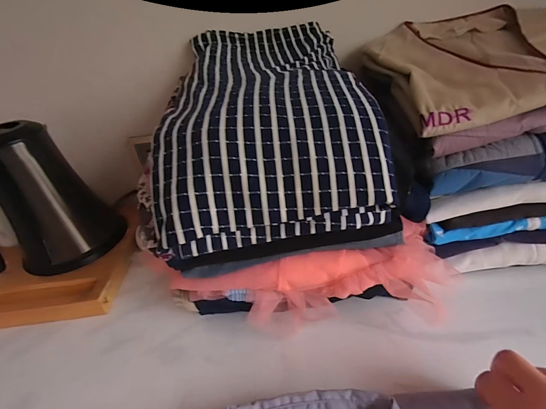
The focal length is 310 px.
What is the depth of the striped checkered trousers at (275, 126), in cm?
34.6
